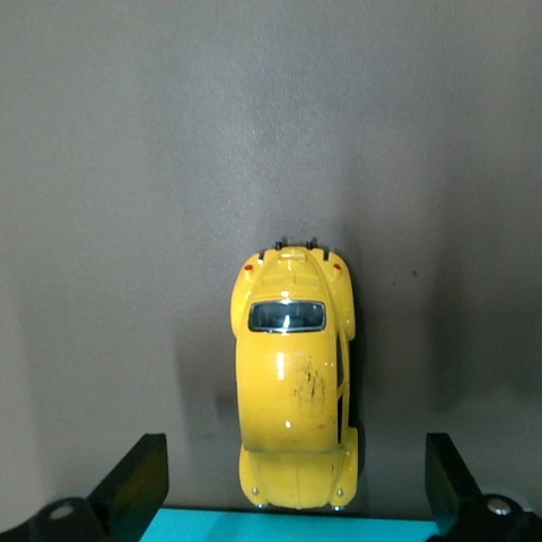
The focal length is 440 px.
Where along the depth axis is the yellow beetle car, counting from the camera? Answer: 151 mm
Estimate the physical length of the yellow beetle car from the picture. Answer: 101 mm
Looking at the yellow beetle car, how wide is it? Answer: 40 mm
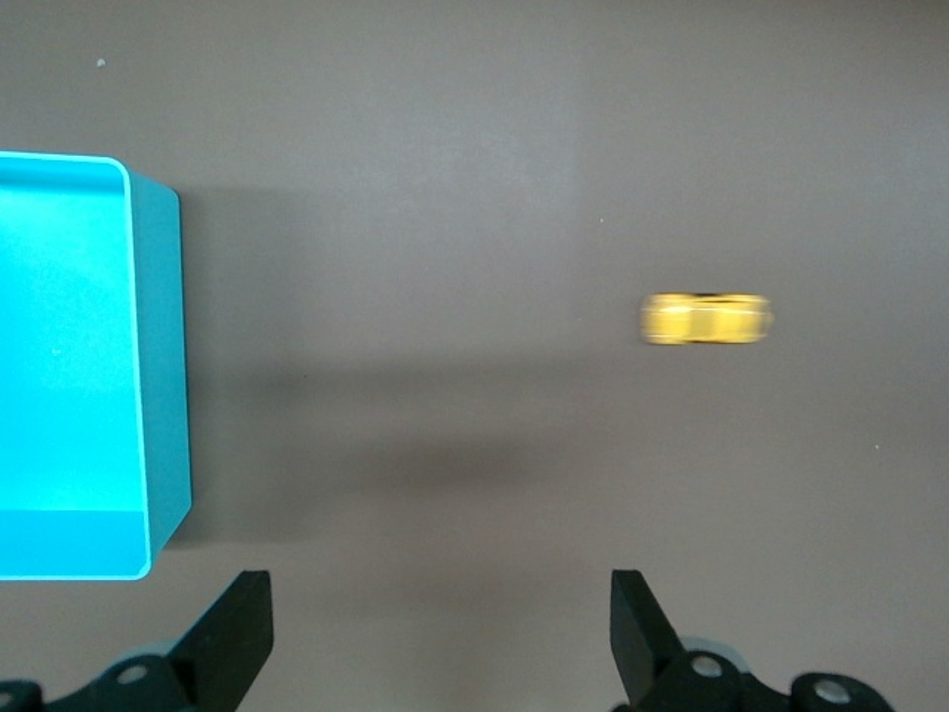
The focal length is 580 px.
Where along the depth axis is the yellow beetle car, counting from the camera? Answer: 543 mm
